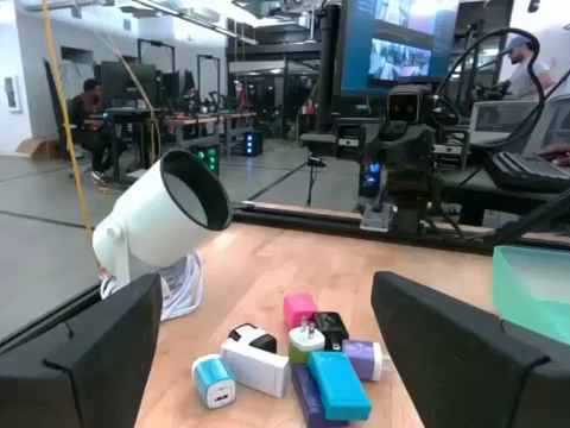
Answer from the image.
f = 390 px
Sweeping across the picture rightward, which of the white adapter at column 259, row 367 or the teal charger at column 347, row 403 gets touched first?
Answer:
The white adapter.
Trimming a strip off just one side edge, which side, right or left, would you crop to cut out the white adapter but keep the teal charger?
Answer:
Left.
